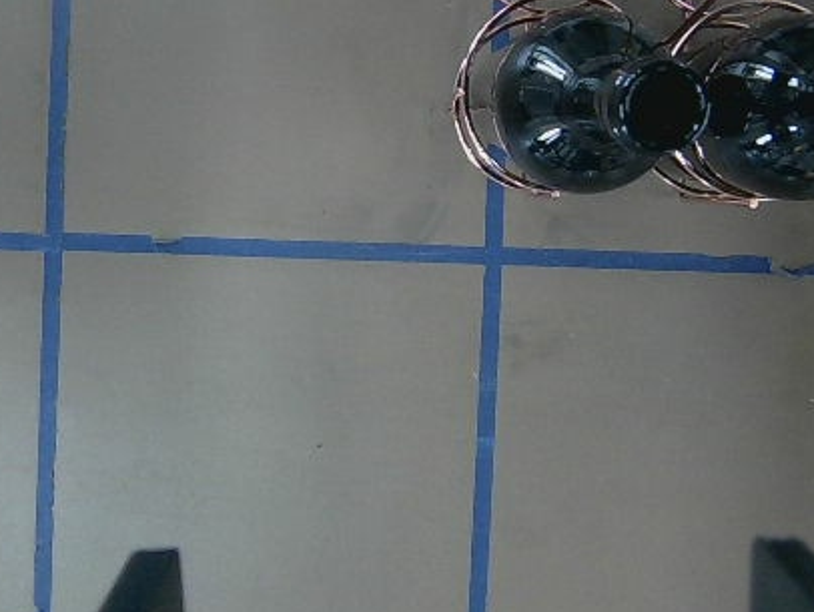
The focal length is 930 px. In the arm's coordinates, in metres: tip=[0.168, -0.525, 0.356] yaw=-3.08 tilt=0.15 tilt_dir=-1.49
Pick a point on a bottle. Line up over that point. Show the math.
Bottle: at (608, 95)
Where the gripper would land: (418, 347)
Gap right in the picture ≈ 0.053 m
Gap up in the picture ≈ 0.098 m
Picture right, in the arm's axes = (cos(yaw), sin(yaw)) = (cos(-3.08), sin(-3.08)) = (-0.998, -0.062)
Picture up, in the arm's axes = (-sin(yaw), cos(yaw)) = (0.062, -0.998)
Move = gap right × picture right + gap up × picture up = 0.053 × (-0.998, -0.062) + 0.098 × (0.062, -0.998) = (-0.047, -0.101) m
Target = tip + move = (0.168, -0.525) + (-0.047, -0.101) = (0.121, -0.626) m
Distance to move = √((-0.047)² + (-0.101)²) = 0.111 m
Lined up already (within 0.02 m)? 0.111 ≥ 0.02, so no
